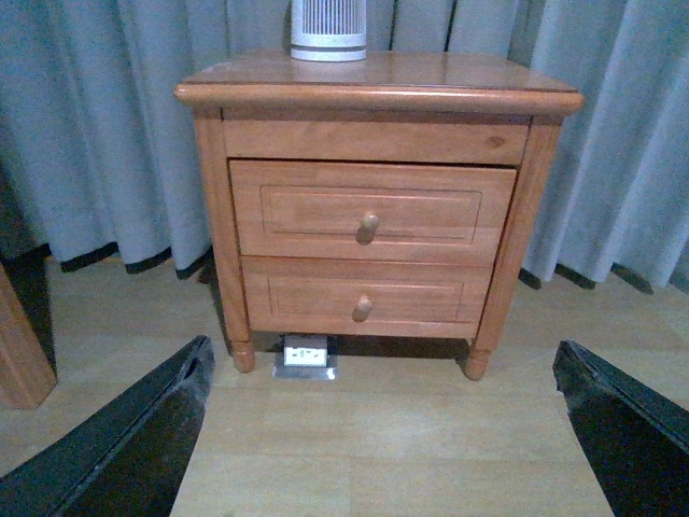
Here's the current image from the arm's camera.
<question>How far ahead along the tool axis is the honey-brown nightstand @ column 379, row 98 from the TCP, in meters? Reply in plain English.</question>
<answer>Looking down the gripper's axis, the fingertips are behind the honey-brown nightstand @ column 379, row 98 by 0.415 meters.</answer>
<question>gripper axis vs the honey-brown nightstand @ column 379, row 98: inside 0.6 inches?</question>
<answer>no</answer>
